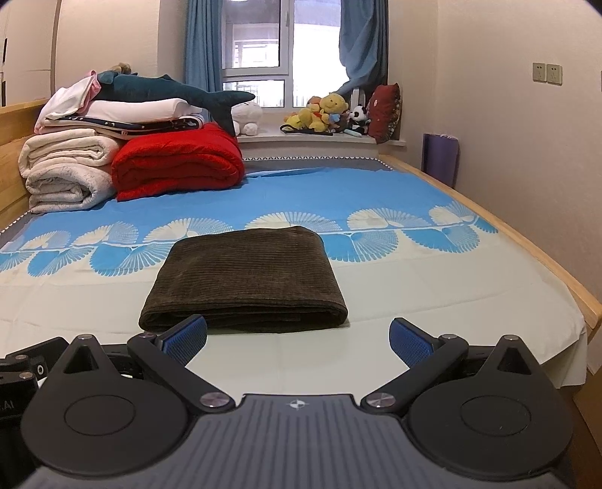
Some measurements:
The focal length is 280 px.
Which one is more in the foreground, the point at (356,156) or the point at (199,216)?
a: the point at (356,156)
b: the point at (199,216)
=> b
Which is farther out, the point at (95,254) or the point at (105,222)?
a: the point at (95,254)
b: the point at (105,222)
=> b
What distance separates the point at (514,116) from the camera?
a: 1.672 m
b: 0.893 m
=> b
Is the gap between the camera and the point at (237,300) smaller than 0.3 m?
a: No
b: Yes
=> a
